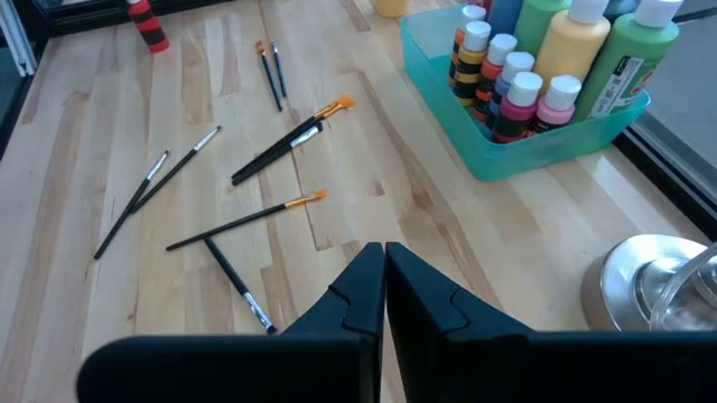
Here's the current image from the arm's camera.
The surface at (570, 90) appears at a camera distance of 32 centimetres.
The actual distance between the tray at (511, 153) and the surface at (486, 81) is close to 10 centimetres.
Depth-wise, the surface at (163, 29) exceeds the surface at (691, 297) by 37 centimetres.
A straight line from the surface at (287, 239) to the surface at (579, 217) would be 30 centimetres long.
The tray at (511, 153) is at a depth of 36 centimetres.
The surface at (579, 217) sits 36 centimetres from the camera.
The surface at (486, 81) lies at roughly 41 centimetres from the camera.
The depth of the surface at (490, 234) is 36 centimetres.
